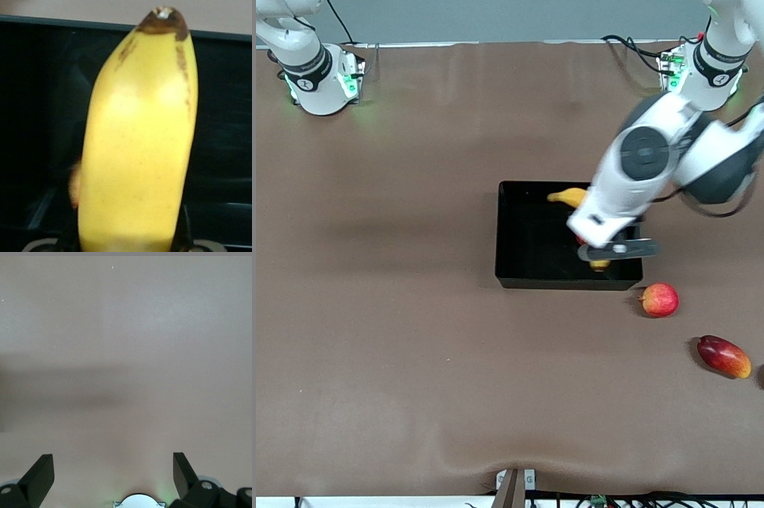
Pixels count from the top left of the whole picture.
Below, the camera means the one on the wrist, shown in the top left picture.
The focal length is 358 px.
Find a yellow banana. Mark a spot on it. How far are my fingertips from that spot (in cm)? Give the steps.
Where the fingertips would meet: pixel (130, 237), depth ≈ 16.4 cm
Yellow banana: pixel (137, 153), depth ≈ 11.0 cm
Ahead = object depth - fingertip depth = 11.0 - 16.4 = -5.4 cm
Right of the fingertips ≈ 0.6 cm
Down from the fingertips ≈ -4.6 cm
Total distance = √(ahead² + right² + down²) = √((-5.4)² + 0.6² + (-4.6)²) = 7.1 cm
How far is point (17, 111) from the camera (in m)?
0.318
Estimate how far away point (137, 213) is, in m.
0.117
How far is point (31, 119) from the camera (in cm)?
34.3
